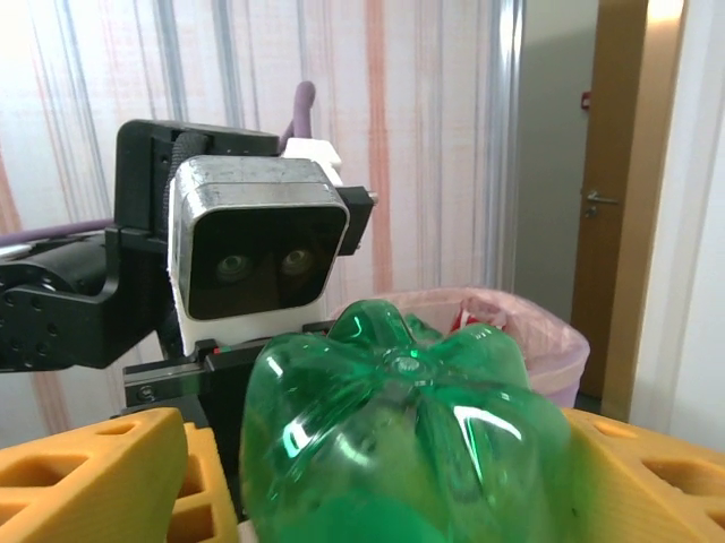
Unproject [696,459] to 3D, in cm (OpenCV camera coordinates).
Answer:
(5.3, 3.0, 7.0)

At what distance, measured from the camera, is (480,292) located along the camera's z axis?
23.67 inches

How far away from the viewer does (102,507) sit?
0.067 m

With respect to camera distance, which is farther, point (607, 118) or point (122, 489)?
point (607, 118)

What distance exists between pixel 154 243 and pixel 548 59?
2610mm

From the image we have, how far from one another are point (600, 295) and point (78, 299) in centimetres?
211.0

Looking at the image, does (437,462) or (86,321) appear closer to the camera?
(437,462)

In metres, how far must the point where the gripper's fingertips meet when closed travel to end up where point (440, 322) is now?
0.529

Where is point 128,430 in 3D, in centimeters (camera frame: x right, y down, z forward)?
(-4.2, 3.0, 8.1)

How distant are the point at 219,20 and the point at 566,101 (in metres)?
2.116

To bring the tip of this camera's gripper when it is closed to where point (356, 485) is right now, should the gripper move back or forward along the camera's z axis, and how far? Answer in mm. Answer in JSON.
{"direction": "back", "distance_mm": 22}

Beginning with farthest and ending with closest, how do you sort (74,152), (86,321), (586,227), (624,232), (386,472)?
1. (586,227)
2. (624,232)
3. (74,152)
4. (86,321)
5. (386,472)

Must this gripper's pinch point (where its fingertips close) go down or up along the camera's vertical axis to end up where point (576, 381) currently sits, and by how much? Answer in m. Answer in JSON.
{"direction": "down", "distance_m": 0.071}

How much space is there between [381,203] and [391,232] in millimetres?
56

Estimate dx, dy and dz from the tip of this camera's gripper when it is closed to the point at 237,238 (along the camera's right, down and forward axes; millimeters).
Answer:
(-32, -42, 21)

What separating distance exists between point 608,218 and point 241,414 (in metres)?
2.046

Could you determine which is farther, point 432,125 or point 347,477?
point 432,125

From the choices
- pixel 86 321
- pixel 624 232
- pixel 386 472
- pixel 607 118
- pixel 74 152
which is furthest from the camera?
pixel 607 118

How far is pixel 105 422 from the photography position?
83 millimetres

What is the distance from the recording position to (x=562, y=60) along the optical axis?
87.93 inches

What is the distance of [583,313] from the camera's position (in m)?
2.043

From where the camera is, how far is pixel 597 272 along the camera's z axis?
1946 millimetres

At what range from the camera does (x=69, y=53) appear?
54.3 centimetres

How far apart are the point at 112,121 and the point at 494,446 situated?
0.650m

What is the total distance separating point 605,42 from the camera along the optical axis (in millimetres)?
1775

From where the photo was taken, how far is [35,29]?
525 millimetres

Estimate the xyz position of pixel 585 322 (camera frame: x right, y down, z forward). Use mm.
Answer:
(1037, 250, 2043)
